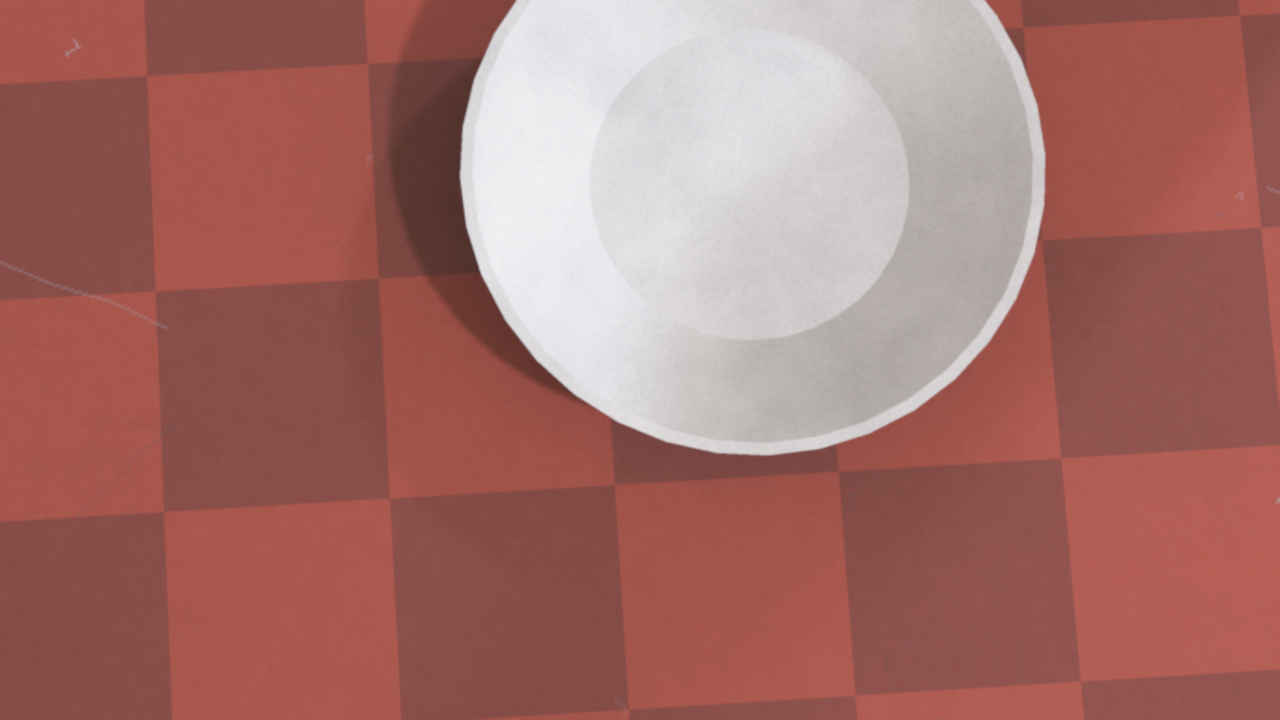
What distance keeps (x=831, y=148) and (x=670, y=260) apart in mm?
50

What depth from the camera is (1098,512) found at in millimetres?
851

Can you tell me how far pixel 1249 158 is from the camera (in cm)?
86.9

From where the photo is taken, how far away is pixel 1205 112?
2.857 ft

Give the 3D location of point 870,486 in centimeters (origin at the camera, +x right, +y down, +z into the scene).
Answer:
(5.7, 3.1, 85.1)

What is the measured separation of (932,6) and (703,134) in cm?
6.5

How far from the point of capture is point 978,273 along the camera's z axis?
0.844 m

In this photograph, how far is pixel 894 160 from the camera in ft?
2.829

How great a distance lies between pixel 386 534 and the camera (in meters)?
0.846

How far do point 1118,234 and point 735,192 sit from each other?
9.7 centimetres

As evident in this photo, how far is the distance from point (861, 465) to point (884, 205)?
66 millimetres

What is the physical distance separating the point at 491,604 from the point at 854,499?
3.67 inches

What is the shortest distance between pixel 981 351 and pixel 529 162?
12.2 centimetres

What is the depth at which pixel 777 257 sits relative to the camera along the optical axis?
0.857 meters

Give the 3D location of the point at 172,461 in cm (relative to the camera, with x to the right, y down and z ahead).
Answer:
(-11.5, 2.5, 84.8)

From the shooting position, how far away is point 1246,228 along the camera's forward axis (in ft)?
2.839

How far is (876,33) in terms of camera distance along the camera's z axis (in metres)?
0.863

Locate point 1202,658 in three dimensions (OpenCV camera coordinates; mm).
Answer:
(138, 73, 845)
